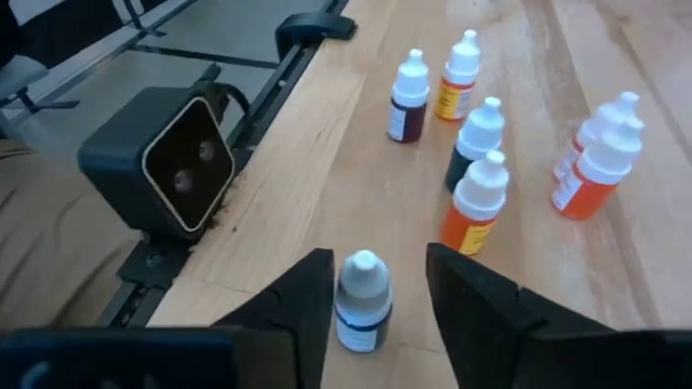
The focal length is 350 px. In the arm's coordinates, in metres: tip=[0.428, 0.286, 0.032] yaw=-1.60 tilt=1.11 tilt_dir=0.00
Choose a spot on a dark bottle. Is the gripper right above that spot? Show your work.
Dark bottle: pixel (360, 300)
Going straight down, the gripper lands at: (379, 302)
Error right in the picture ≈ -0.007 m
Error up in the picture ≈ -0.016 m
Picture right, in the arm's axes = (cos(yaw), sin(yaw)) = (cos(-1.60), sin(-1.60)) = (-0.029, -1.000)
Picture up, in the arm's axes = (-sin(yaw), cos(yaw)) = (1.000, -0.029)
Move = error right × picture right + error up × picture up = -0.007 × (-0.029, -1.000) + (-0.016) × (1.000, -0.029) = (-0.016, 0.007) m
New position = tip + move = (0.428, 0.286) + (-0.016, 0.007) = (0.412, 0.293) m
Distance to move = √((-0.016)² + 0.007²) = 0.017 m
Lined up (within 0.02 m)? 0.017 < 0.02, so yes
